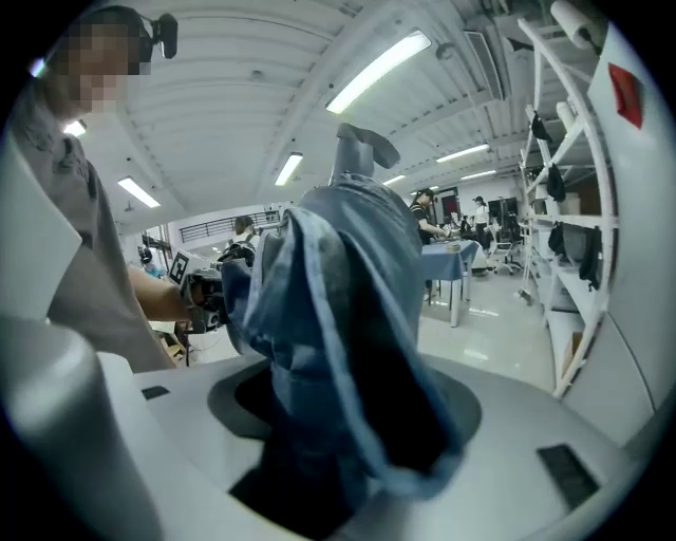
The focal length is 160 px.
- point (x=228, y=181) z distance from camera: 2.71 meters
- measured depth of point (x=202, y=190): 2.60 meters
- greater camera distance (point (x=235, y=197), point (x=473, y=278)): point (x=235, y=197)
